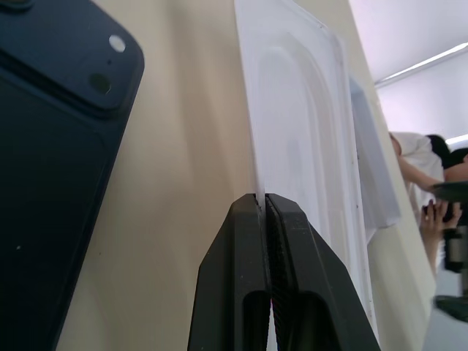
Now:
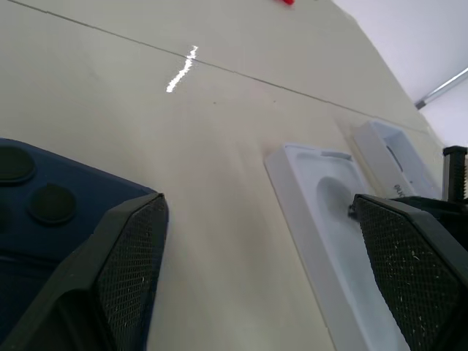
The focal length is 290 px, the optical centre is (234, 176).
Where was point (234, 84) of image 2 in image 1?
out of view
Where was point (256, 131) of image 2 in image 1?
[233, 44]
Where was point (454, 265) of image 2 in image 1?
on the gripper
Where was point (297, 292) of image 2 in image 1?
hidden
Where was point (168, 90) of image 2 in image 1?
out of view
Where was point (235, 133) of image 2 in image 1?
[211, 36]
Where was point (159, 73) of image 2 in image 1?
out of view
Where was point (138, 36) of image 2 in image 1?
out of view
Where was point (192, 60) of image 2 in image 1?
out of view
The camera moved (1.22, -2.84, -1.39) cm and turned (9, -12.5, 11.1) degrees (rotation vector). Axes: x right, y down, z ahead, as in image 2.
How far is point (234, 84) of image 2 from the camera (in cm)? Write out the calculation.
Same point in image 1: out of view, so can't triangulate
Estimated depth ≈ 24.5 cm
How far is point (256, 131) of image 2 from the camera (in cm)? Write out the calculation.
Same point in image 1: (233, 44)
Lens distortion: small
Without the rotation = (233, 44) rotated by (-9, 12.5, -11.1) degrees = (275, 91)
Disparity in y = 91 − 131 = -40 px
Pixels from centre = 91 − 176 = -85 px
Depth = (focal length × move down − pixels from centre × move ahead) ÷ disparity = (290 × (-2.84) − (-85) × (-1.39)) ÷ (-40) = (-823.6 − 118.15) ÷ (-40) = -941.75 ÷ (-40) = 23.5 cm
